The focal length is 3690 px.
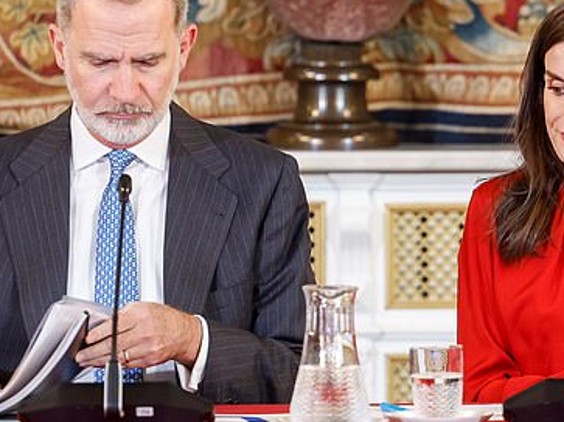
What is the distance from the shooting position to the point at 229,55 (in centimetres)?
1016

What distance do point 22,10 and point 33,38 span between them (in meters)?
0.08

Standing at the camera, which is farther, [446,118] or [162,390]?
[446,118]

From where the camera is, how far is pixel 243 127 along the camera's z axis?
10.2m

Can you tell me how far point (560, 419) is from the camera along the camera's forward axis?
196 inches

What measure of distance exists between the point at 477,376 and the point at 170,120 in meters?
0.80

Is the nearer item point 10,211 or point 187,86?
point 10,211

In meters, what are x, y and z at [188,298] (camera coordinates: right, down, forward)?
(-0.16, 0.15, 6.41)

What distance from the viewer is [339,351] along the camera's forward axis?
16.3 ft

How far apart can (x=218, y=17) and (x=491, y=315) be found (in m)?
3.67

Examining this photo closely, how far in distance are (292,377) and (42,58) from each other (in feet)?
12.4

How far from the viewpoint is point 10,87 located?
33.0 feet

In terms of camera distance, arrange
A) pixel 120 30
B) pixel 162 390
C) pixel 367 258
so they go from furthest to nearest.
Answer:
pixel 367 258
pixel 120 30
pixel 162 390

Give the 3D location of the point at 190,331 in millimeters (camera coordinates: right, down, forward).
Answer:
(-148, 194, 5957)

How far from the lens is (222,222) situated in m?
6.55

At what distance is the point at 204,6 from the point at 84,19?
3.92 metres

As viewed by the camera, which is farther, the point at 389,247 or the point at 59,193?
the point at 389,247

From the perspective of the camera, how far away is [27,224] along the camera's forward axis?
643cm

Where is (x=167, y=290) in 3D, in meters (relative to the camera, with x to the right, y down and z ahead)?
(-0.20, 0.14, 6.43)

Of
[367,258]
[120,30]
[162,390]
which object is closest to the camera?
[162,390]

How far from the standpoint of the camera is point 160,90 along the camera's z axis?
6.31 m

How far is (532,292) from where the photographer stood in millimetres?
6570

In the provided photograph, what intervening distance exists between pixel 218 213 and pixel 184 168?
0.39 feet
